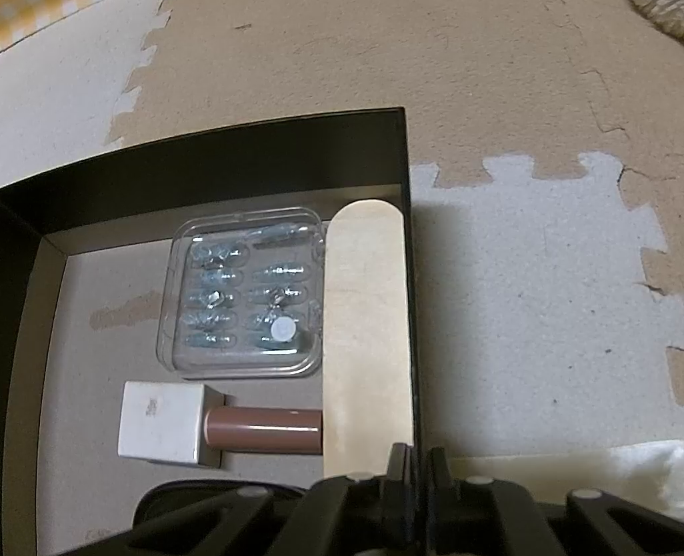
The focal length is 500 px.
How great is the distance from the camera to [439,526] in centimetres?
8.2

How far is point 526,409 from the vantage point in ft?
0.578

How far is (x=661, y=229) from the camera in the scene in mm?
196

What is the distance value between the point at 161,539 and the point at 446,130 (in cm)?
22.2

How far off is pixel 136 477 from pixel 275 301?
0.100m

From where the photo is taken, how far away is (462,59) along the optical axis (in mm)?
261

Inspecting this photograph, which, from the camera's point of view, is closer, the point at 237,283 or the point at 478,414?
the point at 478,414

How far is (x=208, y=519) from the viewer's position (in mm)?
79

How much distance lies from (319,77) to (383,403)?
0.194 meters

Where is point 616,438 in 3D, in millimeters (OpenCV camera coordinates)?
(106, 61, 164)

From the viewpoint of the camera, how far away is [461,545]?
81 millimetres

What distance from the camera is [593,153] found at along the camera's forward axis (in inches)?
8.65

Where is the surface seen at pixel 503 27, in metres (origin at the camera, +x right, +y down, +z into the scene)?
(0.094, -0.160, 0.270)

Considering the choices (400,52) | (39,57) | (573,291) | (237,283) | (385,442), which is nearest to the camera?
(385,442)

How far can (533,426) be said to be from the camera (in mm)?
173

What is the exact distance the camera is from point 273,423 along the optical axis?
17.4 centimetres

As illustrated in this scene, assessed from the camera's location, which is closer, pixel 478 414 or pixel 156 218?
pixel 478 414

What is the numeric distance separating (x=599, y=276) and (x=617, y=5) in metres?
0.224

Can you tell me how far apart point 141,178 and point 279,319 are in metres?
0.086

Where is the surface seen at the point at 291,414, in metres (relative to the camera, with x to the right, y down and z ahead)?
(-0.019, 0.049, 0.176)

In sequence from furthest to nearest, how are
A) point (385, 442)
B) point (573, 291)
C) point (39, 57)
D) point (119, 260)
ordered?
point (39, 57) → point (119, 260) → point (573, 291) → point (385, 442)

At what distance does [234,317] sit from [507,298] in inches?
4.56

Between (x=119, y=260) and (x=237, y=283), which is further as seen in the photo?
(x=119, y=260)
